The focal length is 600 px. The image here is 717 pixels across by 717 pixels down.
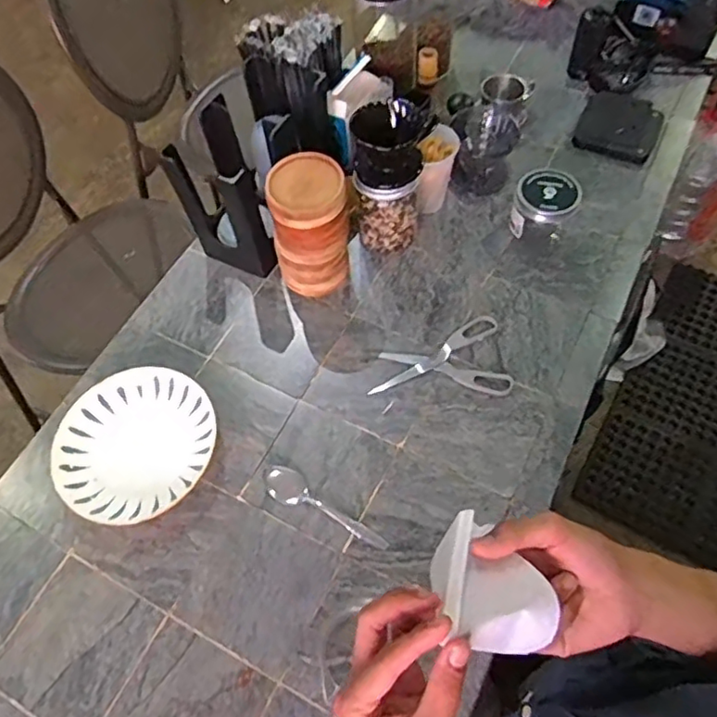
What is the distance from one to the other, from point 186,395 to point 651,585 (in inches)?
23.02

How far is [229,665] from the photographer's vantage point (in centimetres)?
65.3

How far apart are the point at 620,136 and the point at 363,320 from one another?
549mm

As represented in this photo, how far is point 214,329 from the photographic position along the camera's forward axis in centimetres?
86.6

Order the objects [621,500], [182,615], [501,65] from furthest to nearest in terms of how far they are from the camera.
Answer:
[621,500] > [501,65] > [182,615]

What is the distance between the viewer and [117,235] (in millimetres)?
1566

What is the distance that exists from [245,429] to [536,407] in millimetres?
384

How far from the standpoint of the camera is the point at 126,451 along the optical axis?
0.778 meters

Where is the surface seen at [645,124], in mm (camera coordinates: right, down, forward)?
(488, -398, 1014)

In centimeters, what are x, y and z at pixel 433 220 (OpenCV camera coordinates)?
(11.8, -21.7, 94.1)

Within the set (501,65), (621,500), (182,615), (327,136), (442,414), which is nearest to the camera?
(182,615)

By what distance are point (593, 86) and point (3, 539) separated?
46.81 inches

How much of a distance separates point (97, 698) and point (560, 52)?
127.1 centimetres

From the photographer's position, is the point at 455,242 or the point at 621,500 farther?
the point at 621,500

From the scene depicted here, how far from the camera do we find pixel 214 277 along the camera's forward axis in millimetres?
918

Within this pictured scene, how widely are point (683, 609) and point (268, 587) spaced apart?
0.437 metres

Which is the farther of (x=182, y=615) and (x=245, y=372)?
(x=245, y=372)

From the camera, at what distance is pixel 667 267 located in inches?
82.76

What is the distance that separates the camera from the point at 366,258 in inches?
35.96

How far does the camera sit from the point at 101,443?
783 mm

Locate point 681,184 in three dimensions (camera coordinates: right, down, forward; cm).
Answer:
(103.3, -55.6, 190.6)

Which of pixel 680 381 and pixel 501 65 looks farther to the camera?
pixel 680 381

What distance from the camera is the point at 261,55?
0.874m
